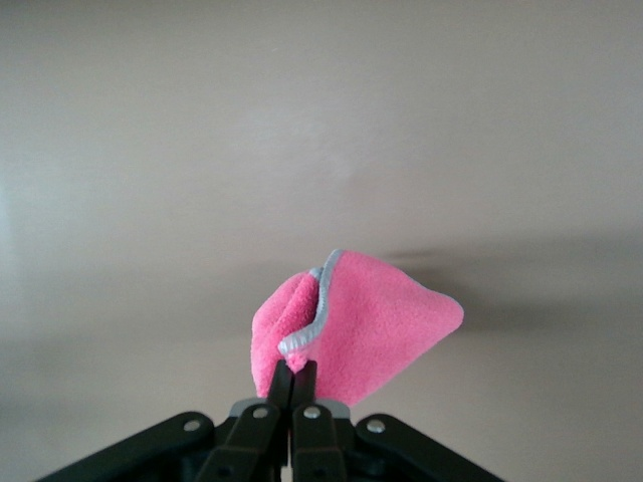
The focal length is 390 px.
Measured from the camera, the towel at <362, 331> is 7 inches away.
A string stretched from the towel at <362, 331> to the point at <109, 203> would measure 16 inches.
In this photo, of the point at <180, 445> and the point at <24, 268>, the one closer to the camera is the point at <180, 445>.
Going straight from the point at <63, 396> to the point at <609, 310> covers 26 inches.
